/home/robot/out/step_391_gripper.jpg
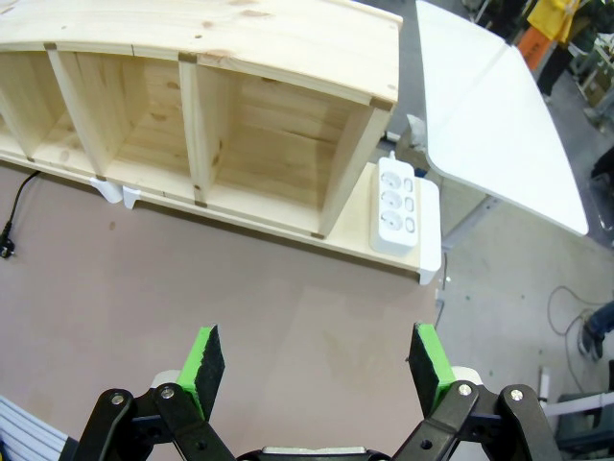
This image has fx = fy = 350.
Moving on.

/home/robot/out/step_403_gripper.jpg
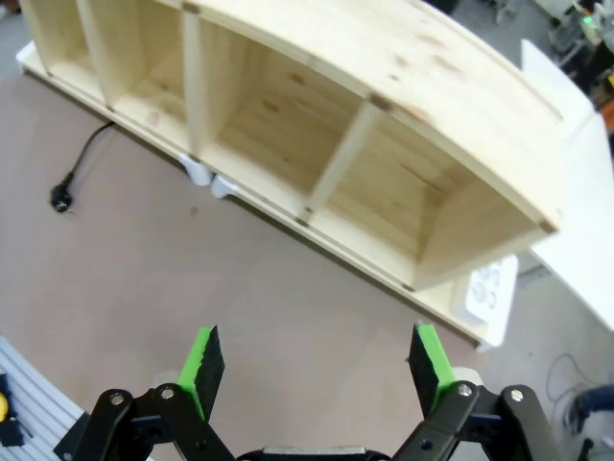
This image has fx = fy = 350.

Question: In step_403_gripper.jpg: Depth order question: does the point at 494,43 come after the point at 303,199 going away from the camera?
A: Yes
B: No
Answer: A

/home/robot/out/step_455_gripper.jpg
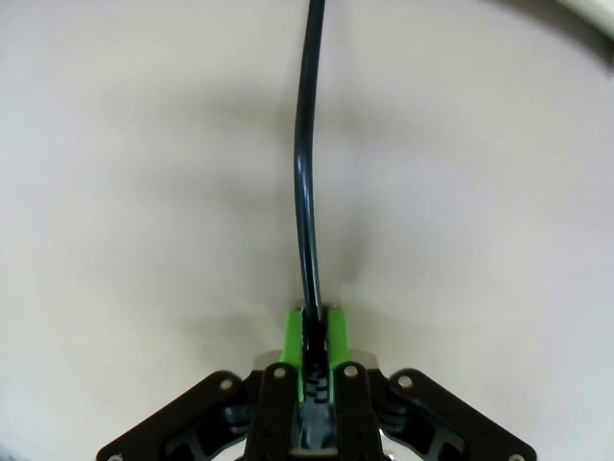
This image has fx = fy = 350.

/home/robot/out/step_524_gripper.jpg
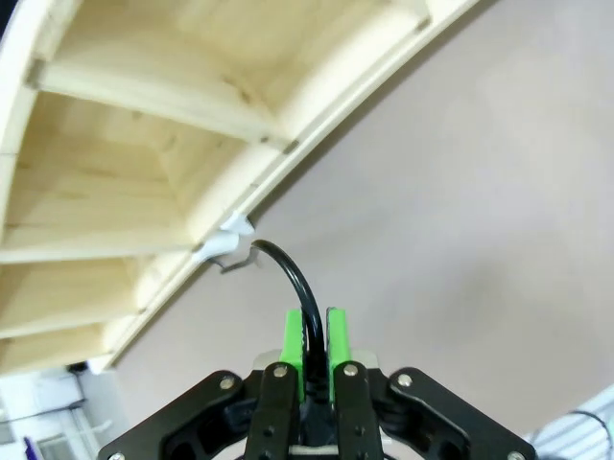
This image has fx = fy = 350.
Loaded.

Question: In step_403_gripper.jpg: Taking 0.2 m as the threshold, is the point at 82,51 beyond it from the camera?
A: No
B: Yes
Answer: B

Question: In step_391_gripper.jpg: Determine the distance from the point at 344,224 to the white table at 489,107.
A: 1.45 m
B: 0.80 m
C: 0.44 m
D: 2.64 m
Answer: B

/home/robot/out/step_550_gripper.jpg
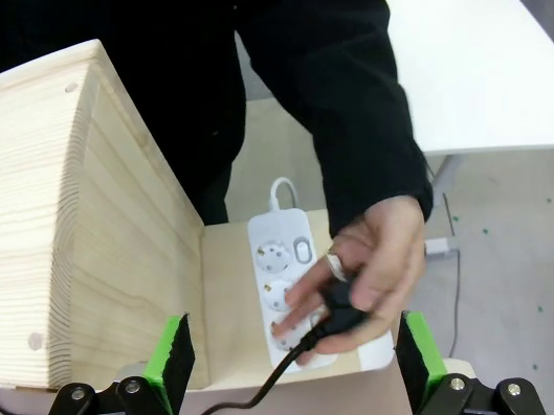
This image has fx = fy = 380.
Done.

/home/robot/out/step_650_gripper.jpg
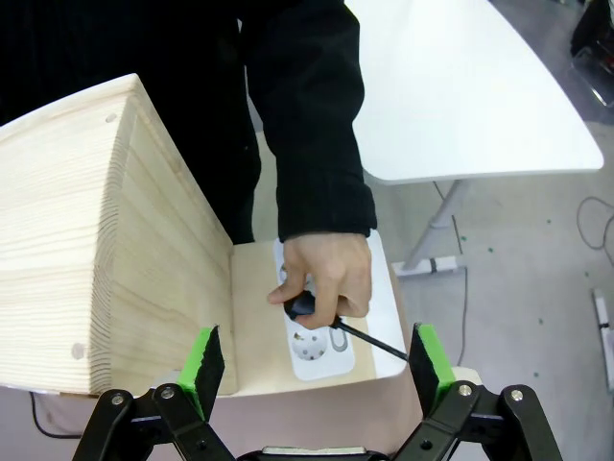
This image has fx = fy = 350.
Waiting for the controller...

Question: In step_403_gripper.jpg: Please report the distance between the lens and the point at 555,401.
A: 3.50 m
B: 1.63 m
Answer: B

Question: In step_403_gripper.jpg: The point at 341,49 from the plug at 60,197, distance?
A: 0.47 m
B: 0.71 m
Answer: A

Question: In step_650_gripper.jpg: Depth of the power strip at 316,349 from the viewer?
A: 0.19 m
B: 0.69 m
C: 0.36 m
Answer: C

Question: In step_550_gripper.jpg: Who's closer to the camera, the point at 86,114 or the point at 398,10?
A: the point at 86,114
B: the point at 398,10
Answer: A

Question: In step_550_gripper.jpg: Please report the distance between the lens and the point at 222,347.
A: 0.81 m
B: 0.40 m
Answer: B

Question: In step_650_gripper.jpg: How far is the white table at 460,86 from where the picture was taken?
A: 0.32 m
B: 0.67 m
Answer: B

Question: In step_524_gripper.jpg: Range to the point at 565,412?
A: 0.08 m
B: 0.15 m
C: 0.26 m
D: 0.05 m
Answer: C

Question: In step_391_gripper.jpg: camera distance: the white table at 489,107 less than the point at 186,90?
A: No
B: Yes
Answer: A

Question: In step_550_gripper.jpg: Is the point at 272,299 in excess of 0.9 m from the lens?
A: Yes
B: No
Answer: B

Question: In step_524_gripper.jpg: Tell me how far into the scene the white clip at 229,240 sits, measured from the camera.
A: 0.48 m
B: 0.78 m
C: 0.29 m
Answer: A

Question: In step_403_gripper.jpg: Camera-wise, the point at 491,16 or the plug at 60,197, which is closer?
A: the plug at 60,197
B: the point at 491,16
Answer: A

